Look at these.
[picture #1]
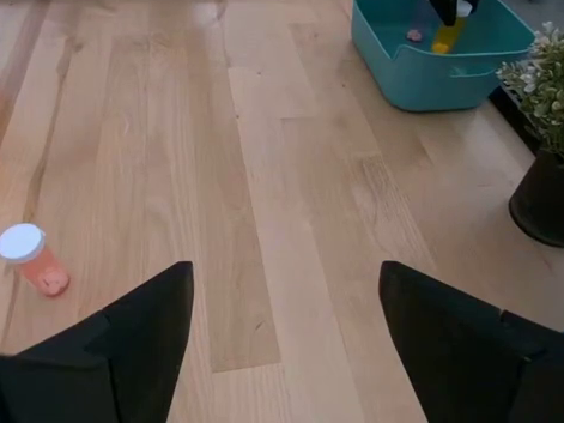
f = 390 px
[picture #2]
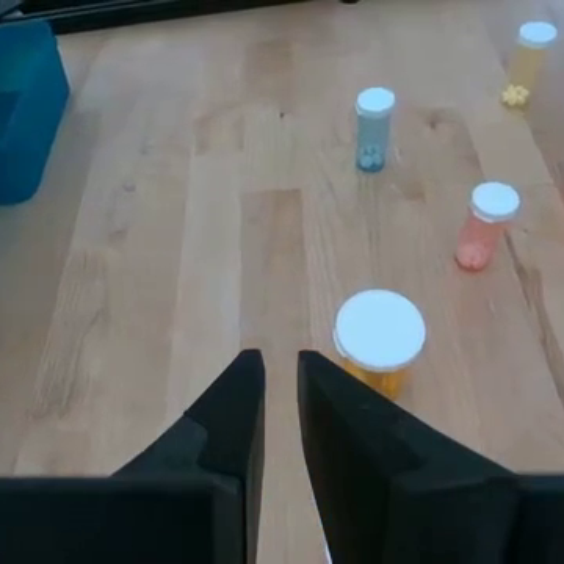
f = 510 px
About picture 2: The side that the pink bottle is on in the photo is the right.
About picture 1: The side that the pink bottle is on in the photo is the left.
